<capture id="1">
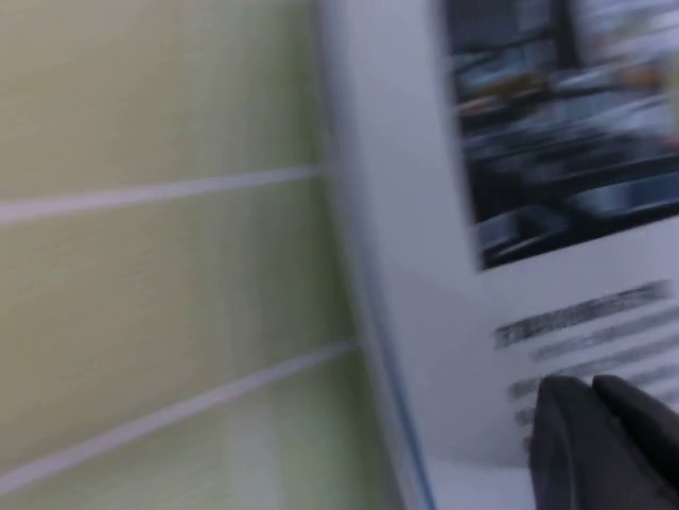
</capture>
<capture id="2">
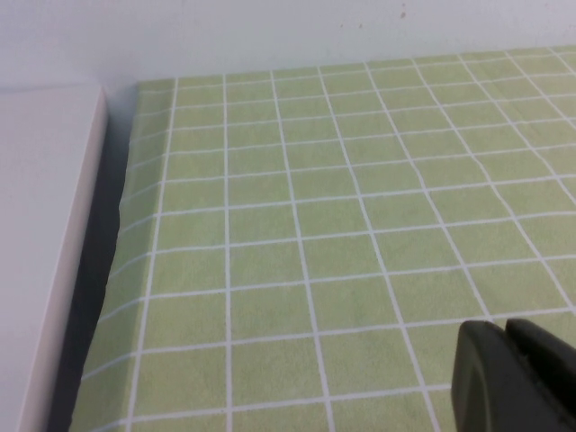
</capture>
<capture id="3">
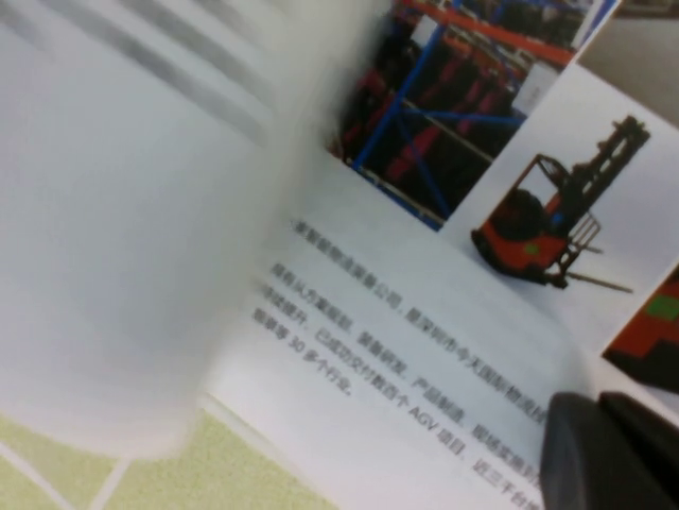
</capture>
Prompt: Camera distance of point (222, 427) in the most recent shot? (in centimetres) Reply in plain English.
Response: The range from the camera to point (222, 427) in the most recent shot is 14.6 centimetres.

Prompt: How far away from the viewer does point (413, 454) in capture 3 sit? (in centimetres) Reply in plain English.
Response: Point (413, 454) in capture 3 lies at roughly 13.6 centimetres from the camera.

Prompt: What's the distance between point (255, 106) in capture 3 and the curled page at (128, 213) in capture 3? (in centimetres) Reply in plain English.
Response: distance from point (255, 106) in capture 3 to the curled page at (128, 213) in capture 3 is roughly 3.8 centimetres

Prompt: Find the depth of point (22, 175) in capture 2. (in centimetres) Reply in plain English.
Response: From the lens, point (22, 175) in capture 2 is about 45.2 centimetres away.

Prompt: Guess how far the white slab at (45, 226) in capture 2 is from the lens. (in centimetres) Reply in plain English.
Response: The camera sees the white slab at (45, 226) in capture 2 at a depth of 39.9 centimetres.

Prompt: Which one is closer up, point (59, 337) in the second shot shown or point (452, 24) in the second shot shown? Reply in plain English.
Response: Weighing point (59, 337) in the second shot shown against point (452, 24) in the second shot shown for camera distance, the nearer is point (59, 337) in the second shot shown.

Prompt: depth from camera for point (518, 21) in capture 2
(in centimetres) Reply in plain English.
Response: The distance from the camera to point (518, 21) in capture 2 comes out to 59.1 centimetres.

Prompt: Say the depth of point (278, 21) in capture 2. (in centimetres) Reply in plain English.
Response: Point (278, 21) in capture 2 lies at roughly 55.8 centimetres from the camera.

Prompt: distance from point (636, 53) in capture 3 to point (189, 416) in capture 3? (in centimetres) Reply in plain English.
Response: In the real scene, point (636, 53) in capture 3 and point (189, 416) in capture 3 are separated by 12.1 centimetres, point to point.

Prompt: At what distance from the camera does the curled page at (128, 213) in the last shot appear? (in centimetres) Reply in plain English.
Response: From where the picture was taken, the curled page at (128, 213) in the last shot is about 14.7 centimetres away.

